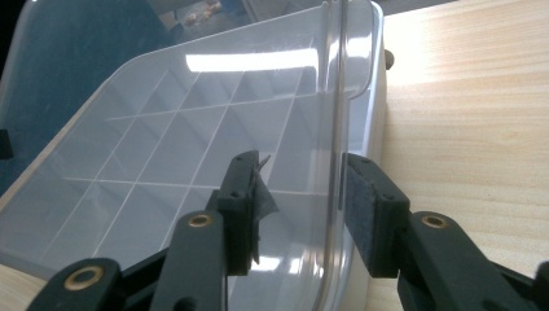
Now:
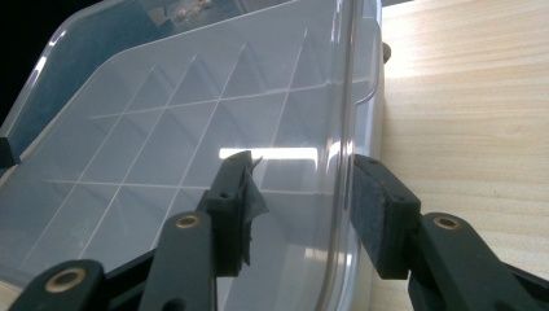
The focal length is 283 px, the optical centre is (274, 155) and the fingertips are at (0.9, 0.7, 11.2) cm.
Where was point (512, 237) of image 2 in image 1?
[503, 238]
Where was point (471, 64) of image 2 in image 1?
[471, 72]
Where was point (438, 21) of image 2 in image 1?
[441, 30]
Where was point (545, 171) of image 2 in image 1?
[538, 176]
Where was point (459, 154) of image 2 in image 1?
[456, 159]
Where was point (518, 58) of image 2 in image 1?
[516, 67]
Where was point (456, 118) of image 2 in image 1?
[454, 124]
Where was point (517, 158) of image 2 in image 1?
[512, 163]
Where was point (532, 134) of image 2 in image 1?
[527, 140]
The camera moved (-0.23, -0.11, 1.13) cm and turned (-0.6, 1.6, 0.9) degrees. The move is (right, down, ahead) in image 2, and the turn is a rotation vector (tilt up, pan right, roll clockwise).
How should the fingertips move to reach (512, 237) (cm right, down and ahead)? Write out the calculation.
Match in image 1: (503, 238)
Lens distortion: small
With the camera's turn undone = (503, 238) rotated by (0.6, -1.6, -0.9) degrees = (491, 230)
Disparity in x = 491 - 512 = -21 px
Pixels from centre = 491 - 274 = 217 px
Depth = (focal length × move right - pixels from centre × move ahead) / disparity = (283 × (-0.23) - 217 × 1.13) / (-21) = (-65.09 - 245.21) / (-21) = -310.3 / (-21) = 14.8 cm
Right of the camera ≈ 12.6 cm
Down from the camera ≈ 4.4 cm
Offset = (right, down, depth) - fingertips = (12.6, 4.4, 14.8) - (0.9, 0.7, 11.2) = (11.7, 3.7, 3.6) cm
Between the fingers? no
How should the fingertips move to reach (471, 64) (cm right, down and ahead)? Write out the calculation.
Match in image 1: (471, 72)
Lens distortion: small
With the camera's turn undone = (471, 72) rotated by (0.6, -1.6, -0.9) degrees = (459, 67)
Disparity in x = 459 - 471 = -12 px
Pixels from centre = 459 - 274 = 185 px
Depth = (focal length × move right - pixels from centre × move ahead) / disparity = (283 × (-0.23) - 185 × 1.13) / (-12) = (-65.09 - 209.05) / (-12) = -274.14 / (-12) = 22.8 cm
Right of the camera ≈ 16.2 cm
Down from the camera ≈ -7.4 cm
Offset = (right, down, depth) - fingertips = (16.2, -7.4, 22.8) - (0.9, 0.7, 11.2) = (15.3, -8.1, 11.6) cm
Between the fingers? no
